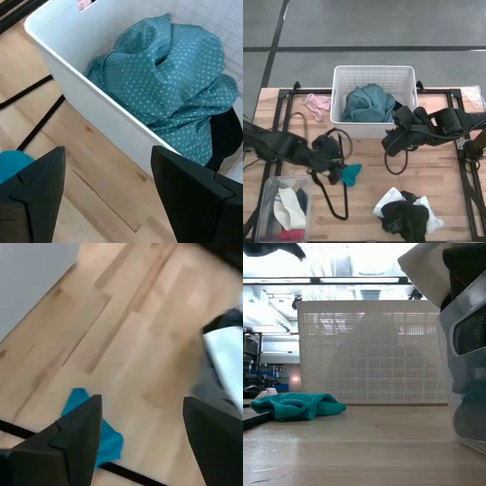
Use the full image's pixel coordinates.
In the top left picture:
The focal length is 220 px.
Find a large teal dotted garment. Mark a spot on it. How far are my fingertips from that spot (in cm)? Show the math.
Where the fingertips would meet: pixel (114, 156), depth ≈ 10.9 cm
Large teal dotted garment: pixel (168, 74), depth ≈ 27.2 cm
Ahead = object depth − fingertip depth = 27.2 − 10.9 = 16.3 cm
Right of the fingertips ≈ 8.3 cm
Down from the fingertips ≈ -7.4 cm
Straight-line distance = √(ahead² + right² + down²) = √(16.3² + 8.3² + (-7.4)²) = 19.7 cm
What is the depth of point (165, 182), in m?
0.092
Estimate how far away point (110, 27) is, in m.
0.455
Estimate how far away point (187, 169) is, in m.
0.078
